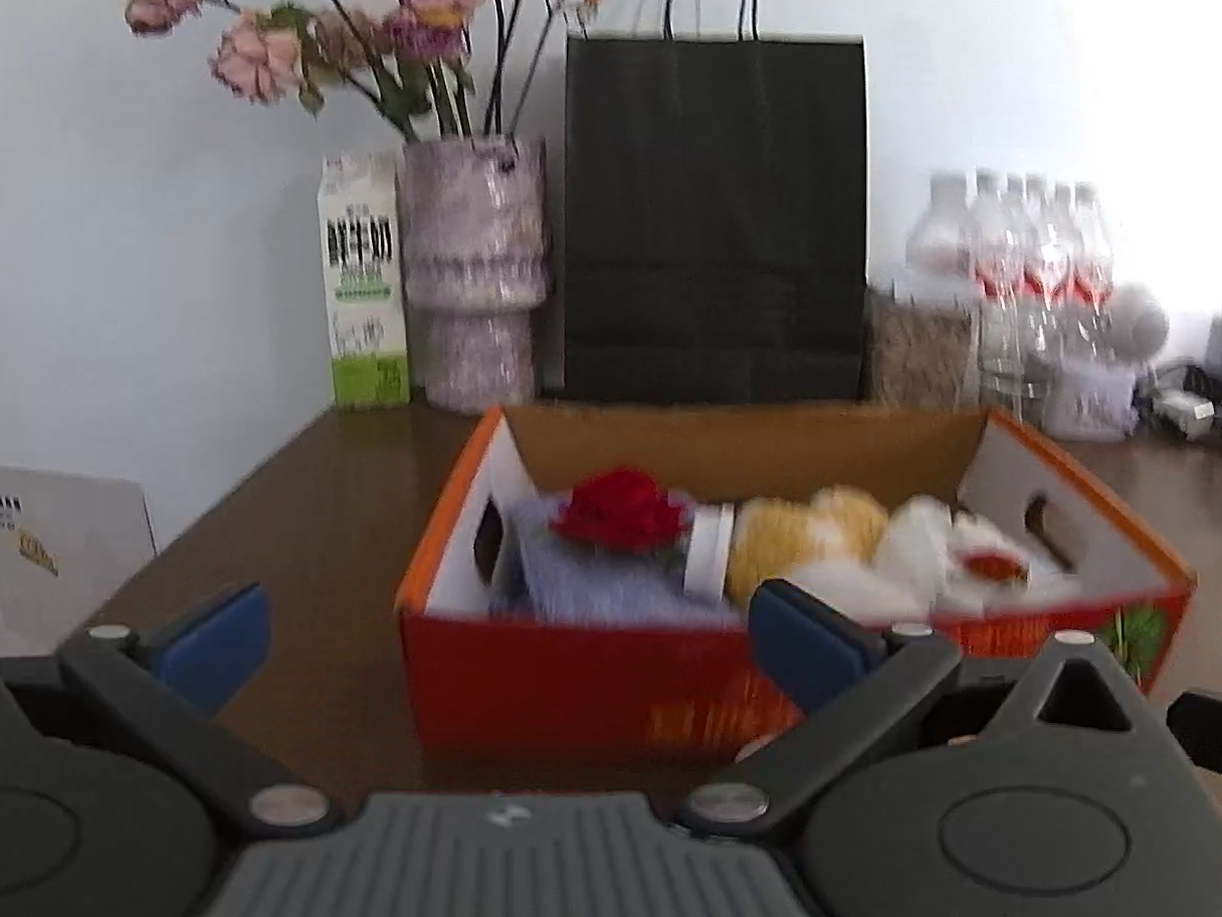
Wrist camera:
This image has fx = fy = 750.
Prompt: Would a 0.03 m slot accommodate the red flower at [616, 511] widthwise?
Response: No

Prompt: How far does the camera sit from the black paper bag in m?
Response: 0.581 m

Prompt: Given the red flower at [616, 511] and the milk carton, return the one closer to the camera.
Response: The red flower

